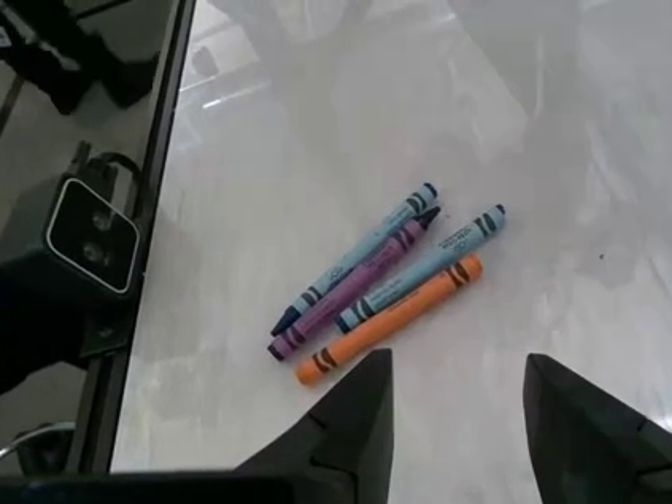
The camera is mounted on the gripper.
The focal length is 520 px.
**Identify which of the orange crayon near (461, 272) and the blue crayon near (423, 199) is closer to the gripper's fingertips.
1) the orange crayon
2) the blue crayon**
1) the orange crayon

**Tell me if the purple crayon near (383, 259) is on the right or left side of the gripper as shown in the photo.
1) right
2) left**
2) left

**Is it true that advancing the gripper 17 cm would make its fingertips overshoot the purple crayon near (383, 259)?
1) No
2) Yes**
2) Yes

